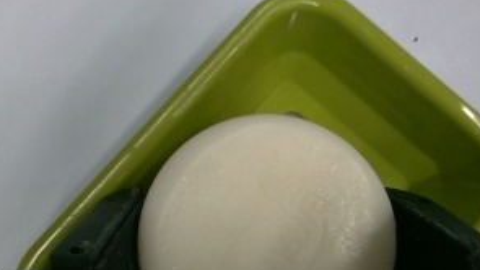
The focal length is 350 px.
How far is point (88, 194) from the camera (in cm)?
8.9
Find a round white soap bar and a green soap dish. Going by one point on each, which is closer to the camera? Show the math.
Round white soap bar: at (266, 249), depth ≈ 7.5 cm
Green soap dish: at (306, 60), depth ≈ 12.1 cm
Comparison: 7.5 < 12.1
Closer: round white soap bar
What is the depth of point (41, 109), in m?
0.132
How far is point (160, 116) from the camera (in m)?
0.098
